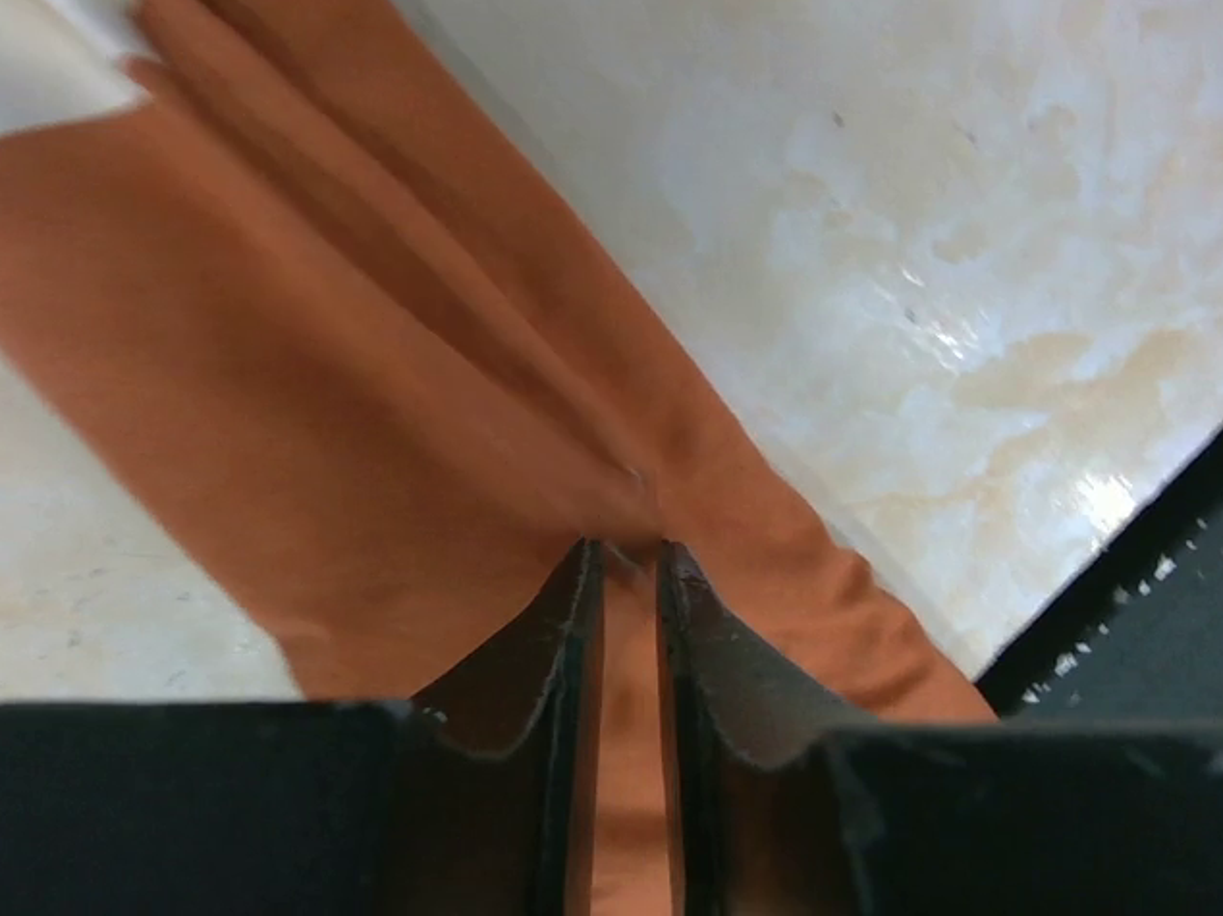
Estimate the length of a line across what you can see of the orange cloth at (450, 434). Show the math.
Physical span ≈ 9.5 cm
Endpoints: (248, 611), (626, 281)
Apparent span = √((626 − 248)² + (611 − 281)²) = 502 px
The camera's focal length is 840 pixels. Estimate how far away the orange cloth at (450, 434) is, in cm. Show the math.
Depth = focal length × physical span / apparent span = 840 × 9.5 / 502 = 15.9 cm
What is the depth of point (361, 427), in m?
0.152
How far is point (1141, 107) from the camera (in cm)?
15.9
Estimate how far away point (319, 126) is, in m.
0.140
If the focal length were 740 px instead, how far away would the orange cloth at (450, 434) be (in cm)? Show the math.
Depth = focal length × physical span / apparent span = 740 × 9.5 / 502 = 14.0 cm
